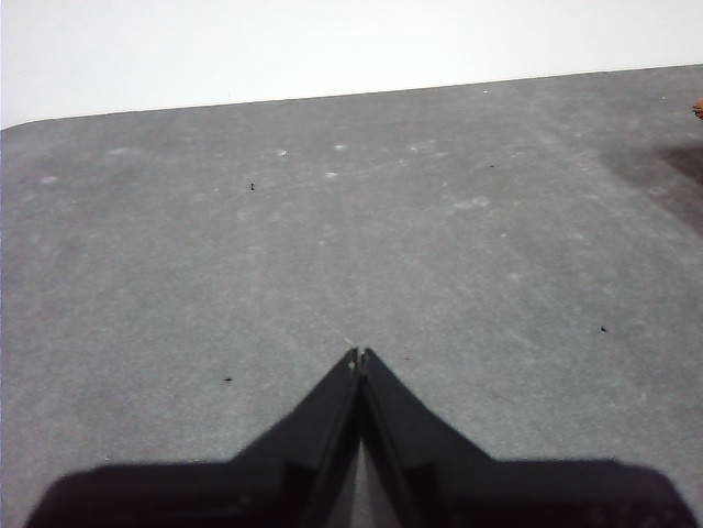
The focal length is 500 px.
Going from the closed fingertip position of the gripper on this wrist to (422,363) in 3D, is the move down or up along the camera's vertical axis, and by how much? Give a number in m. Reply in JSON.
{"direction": "down", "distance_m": 0.028}

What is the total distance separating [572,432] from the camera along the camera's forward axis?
0.238 metres

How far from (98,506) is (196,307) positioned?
28.6cm

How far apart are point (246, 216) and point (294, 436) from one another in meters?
0.359

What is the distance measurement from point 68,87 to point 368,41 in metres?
0.394

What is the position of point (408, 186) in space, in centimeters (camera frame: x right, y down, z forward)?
(4.5, -7.3, 46.1)

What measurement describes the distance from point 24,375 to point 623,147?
540 mm

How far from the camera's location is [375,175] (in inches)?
18.99

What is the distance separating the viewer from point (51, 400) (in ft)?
0.872

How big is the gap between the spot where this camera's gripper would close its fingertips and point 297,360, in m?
0.158

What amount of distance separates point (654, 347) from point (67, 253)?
40.8 cm

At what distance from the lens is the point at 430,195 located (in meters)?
0.445

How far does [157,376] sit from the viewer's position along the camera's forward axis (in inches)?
10.92

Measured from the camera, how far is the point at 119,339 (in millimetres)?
304

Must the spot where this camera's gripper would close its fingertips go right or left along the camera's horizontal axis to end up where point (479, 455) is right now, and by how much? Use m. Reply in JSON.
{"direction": "right", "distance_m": 0.019}

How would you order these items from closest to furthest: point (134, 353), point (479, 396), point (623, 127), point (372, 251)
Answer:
1. point (479, 396)
2. point (134, 353)
3. point (372, 251)
4. point (623, 127)

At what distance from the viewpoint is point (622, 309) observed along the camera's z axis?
12.15 inches

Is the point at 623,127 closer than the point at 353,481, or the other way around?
the point at 353,481

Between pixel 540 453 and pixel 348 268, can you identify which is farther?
pixel 348 268

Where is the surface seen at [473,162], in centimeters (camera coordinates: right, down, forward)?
(11.4, -10.2, 49.9)

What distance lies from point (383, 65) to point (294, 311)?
478mm

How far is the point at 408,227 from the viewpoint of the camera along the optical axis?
1.315 feet

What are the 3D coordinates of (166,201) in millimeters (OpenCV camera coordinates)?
(-175, -57, 454)

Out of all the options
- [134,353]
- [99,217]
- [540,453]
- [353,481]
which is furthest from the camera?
[99,217]

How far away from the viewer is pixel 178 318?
1.045 feet

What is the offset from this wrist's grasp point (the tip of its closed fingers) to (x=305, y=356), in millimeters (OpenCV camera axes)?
(-31, 26, 153)

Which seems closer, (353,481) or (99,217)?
(353,481)
